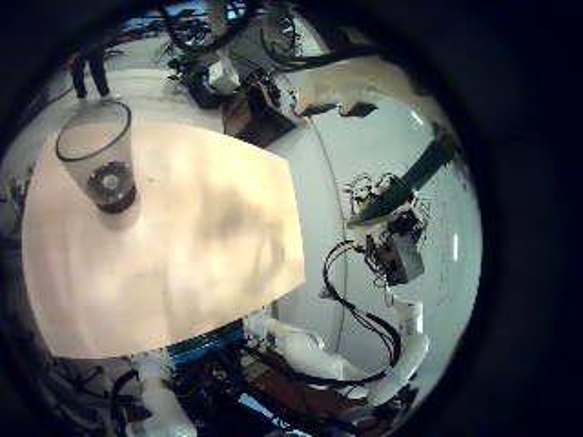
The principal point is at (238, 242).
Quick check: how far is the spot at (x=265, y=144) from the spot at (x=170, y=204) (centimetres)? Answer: approximately 152 cm
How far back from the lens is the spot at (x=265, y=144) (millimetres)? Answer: approximately 1364 mm
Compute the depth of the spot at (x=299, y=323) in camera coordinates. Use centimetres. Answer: approximately 127 cm
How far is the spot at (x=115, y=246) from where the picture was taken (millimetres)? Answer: approximately 278 mm
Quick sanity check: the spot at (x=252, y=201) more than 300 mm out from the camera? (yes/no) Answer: yes
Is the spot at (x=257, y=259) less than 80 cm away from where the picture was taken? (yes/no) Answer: yes
